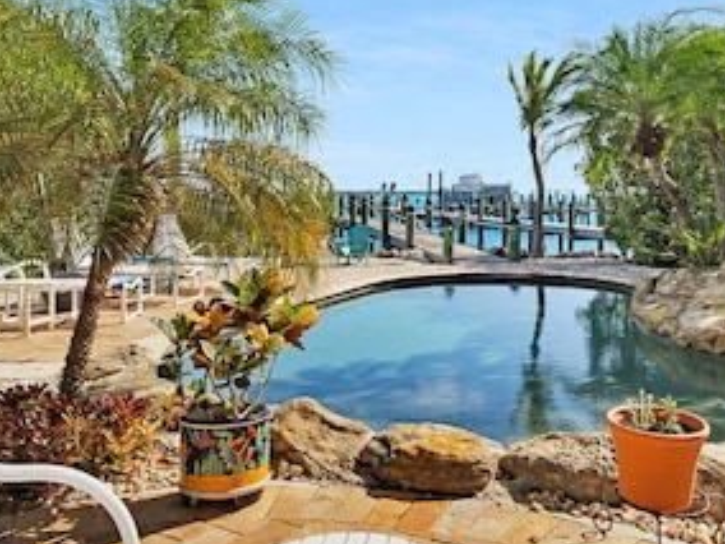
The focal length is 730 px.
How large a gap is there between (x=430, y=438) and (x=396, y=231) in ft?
57.7

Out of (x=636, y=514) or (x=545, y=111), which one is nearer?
(x=636, y=514)

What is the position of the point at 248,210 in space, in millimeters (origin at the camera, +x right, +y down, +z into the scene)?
(-665, -388, 4489)

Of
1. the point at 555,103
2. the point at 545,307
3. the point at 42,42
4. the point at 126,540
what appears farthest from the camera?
the point at 555,103

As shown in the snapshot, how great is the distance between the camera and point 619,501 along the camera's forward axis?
3.74 m

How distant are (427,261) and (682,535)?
42.1ft

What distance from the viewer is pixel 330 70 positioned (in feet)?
15.6

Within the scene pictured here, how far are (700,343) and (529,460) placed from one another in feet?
20.3

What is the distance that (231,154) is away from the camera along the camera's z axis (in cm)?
449

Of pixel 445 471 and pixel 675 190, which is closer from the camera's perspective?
pixel 445 471

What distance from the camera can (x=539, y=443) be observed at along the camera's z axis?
4151 millimetres

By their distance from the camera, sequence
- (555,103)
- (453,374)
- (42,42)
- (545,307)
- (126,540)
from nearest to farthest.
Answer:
(126,540), (42,42), (453,374), (545,307), (555,103)

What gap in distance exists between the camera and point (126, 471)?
4184 mm

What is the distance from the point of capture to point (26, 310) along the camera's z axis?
310 inches

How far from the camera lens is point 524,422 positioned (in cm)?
664

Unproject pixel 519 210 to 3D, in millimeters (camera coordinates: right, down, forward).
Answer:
(4796, -1903, 21754)

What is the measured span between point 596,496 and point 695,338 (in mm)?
6279

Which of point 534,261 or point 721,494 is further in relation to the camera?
point 534,261

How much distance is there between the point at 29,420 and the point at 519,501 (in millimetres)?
2532

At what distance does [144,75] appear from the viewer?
4.31m

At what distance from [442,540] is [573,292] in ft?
36.2

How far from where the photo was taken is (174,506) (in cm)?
378

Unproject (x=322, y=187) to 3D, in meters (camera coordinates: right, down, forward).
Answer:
(-0.23, -0.55, 4.65)
